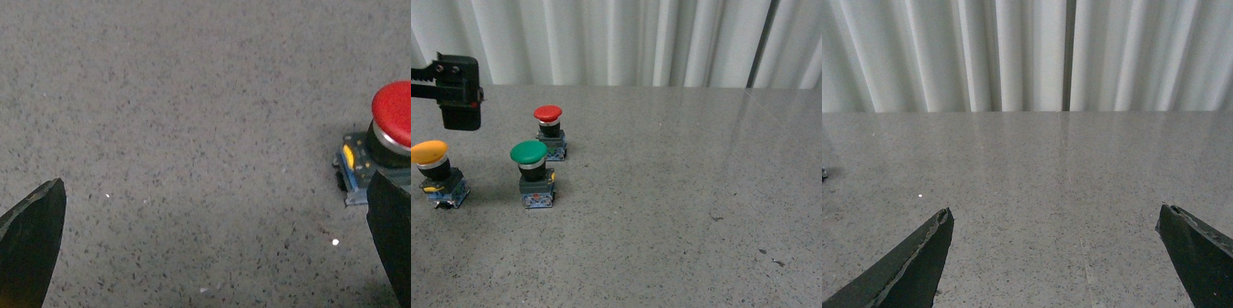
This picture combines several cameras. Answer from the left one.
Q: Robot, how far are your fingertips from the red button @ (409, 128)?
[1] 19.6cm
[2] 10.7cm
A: [2] 10.7cm
